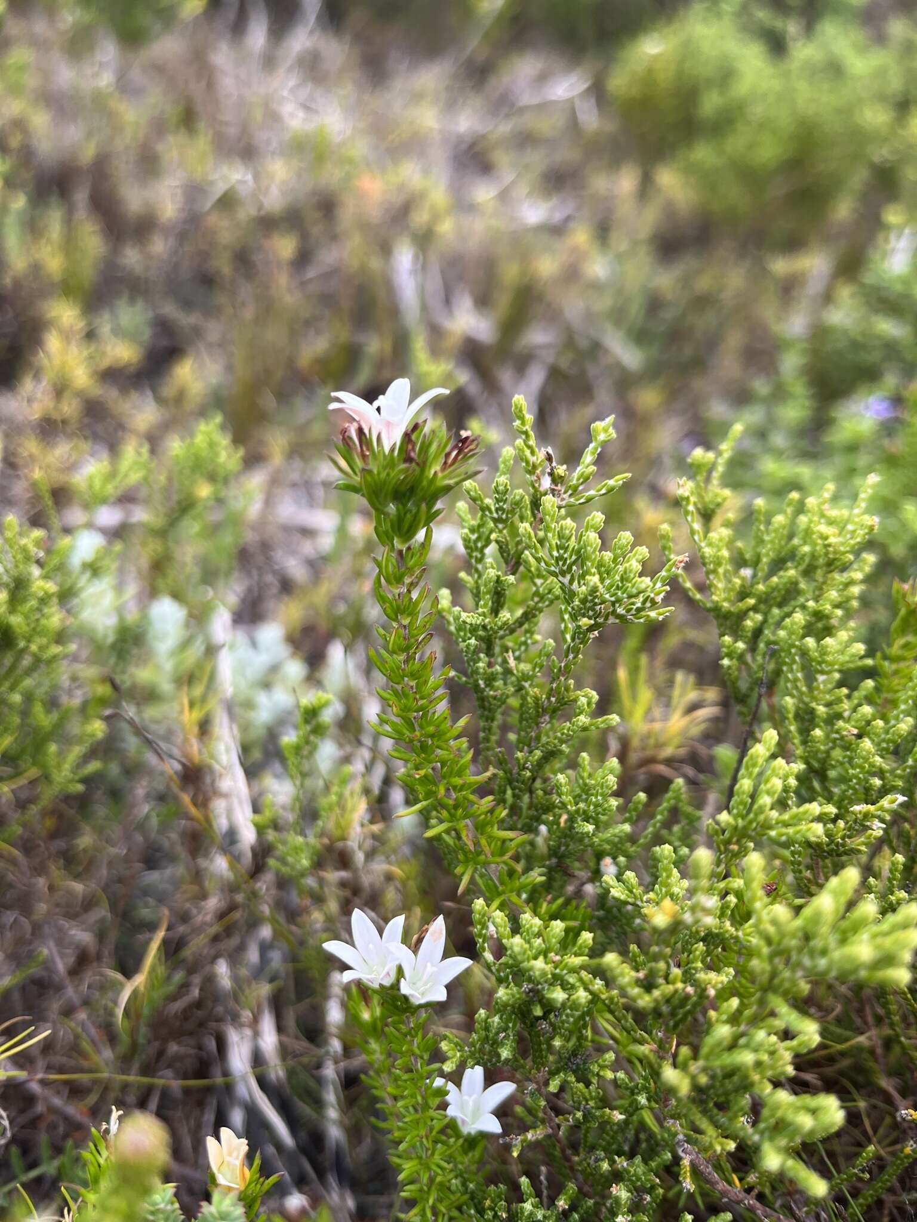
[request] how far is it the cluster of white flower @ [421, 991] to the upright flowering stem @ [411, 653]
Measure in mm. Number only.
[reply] 62
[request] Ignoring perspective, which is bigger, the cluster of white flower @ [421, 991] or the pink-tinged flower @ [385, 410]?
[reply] cluster of white flower
